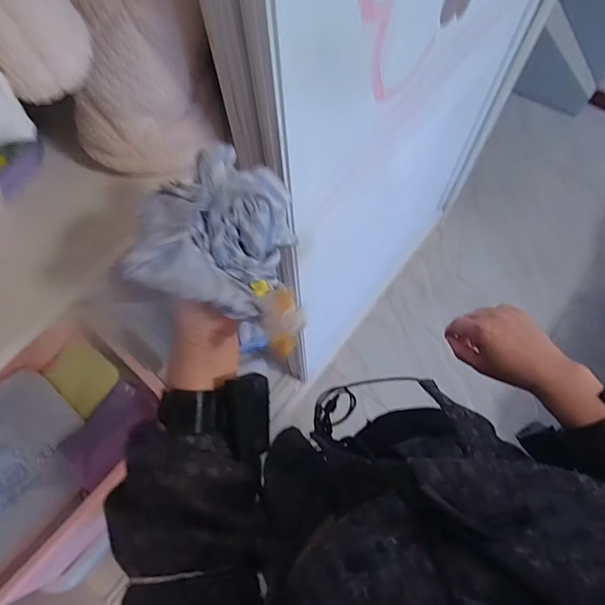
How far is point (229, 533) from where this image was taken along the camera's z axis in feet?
1.080

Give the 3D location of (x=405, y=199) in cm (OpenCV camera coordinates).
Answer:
(33.9, -33.9, 136.0)

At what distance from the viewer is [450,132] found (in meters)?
1.182

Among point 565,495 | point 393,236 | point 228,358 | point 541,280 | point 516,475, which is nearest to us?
point 565,495

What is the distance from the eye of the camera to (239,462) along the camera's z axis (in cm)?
35.1

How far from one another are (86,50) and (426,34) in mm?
454

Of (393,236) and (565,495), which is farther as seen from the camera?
(393,236)

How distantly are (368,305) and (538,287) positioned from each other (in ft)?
2.158

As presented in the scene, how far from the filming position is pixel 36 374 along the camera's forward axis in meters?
0.839

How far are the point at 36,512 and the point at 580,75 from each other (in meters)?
2.224

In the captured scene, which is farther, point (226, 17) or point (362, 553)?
point (226, 17)

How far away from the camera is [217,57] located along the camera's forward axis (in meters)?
0.345

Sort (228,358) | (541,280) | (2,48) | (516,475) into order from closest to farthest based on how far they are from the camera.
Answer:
(2,48)
(516,475)
(228,358)
(541,280)

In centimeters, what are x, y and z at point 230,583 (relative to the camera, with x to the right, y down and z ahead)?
(-5.6, 21.7, 31.9)

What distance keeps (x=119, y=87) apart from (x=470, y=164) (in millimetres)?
1240

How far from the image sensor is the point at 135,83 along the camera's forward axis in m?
0.365

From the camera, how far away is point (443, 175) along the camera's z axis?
1.323 m

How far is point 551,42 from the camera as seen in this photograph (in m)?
1.626

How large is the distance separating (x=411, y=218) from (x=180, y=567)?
1.304 metres

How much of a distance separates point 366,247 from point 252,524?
1142 mm

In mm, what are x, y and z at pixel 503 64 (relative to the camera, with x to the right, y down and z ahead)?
(498, -590, 1022)

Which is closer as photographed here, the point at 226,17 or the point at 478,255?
the point at 226,17

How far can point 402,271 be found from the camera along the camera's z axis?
5.034 feet
